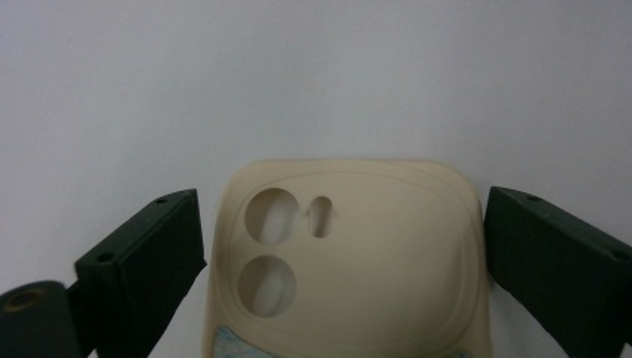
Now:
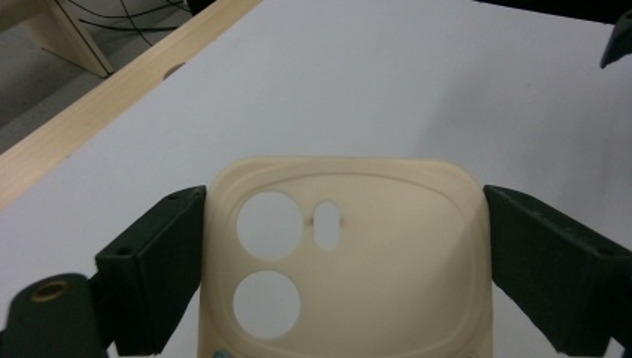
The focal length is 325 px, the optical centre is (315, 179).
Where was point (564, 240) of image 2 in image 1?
on the gripper
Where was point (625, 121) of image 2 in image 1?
out of view
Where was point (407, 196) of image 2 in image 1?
moved
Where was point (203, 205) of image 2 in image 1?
on the gripper
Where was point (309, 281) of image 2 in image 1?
moved
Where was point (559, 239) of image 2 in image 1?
on the gripper
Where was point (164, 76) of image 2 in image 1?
out of view
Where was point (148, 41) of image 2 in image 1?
out of view
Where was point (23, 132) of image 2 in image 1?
out of view
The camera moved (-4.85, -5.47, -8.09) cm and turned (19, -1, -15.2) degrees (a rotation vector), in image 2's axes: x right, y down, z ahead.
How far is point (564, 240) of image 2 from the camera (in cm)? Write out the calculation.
Match in image 1: it moves with the camera, so can't triangulate
Depth ≈ 6.3 cm
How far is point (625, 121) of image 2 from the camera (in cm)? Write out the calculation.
Match in image 1: out of view, so can't triangulate
Depth ≈ 27.1 cm
